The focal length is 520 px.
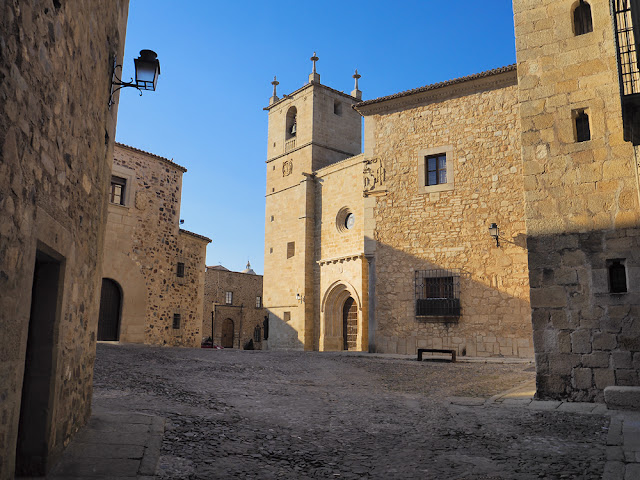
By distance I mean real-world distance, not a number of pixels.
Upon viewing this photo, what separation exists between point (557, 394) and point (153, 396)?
5458mm

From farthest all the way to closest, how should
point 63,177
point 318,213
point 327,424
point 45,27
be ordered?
1. point 318,213
2. point 327,424
3. point 63,177
4. point 45,27

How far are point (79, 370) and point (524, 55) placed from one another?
7.71 m

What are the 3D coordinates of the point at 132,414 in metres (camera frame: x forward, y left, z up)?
(5.25, 1.88, -1.75)

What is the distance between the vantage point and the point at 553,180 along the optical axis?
25.6 feet

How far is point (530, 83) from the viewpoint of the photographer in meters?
8.18

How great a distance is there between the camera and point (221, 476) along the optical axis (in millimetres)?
3682

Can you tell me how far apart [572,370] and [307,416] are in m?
3.87

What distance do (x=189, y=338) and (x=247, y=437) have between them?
14.3 meters

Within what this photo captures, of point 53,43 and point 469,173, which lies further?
point 469,173

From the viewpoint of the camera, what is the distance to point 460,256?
52.6 feet

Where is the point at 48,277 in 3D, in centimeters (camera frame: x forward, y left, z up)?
(363, 189, -26)

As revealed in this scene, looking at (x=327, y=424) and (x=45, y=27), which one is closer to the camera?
(x=45, y=27)

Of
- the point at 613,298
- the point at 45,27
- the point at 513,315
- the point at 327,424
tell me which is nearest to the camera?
the point at 45,27

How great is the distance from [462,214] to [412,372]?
6.66 m

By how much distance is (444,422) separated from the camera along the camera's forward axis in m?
5.82

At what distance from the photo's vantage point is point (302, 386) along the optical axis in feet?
27.6

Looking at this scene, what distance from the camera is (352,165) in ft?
71.9

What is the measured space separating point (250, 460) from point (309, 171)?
21520 mm

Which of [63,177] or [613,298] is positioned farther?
[613,298]

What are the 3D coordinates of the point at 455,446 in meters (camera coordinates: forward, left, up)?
(4.71, -1.22, -1.86)

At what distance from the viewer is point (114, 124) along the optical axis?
5.72m

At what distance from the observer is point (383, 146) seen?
17922 millimetres
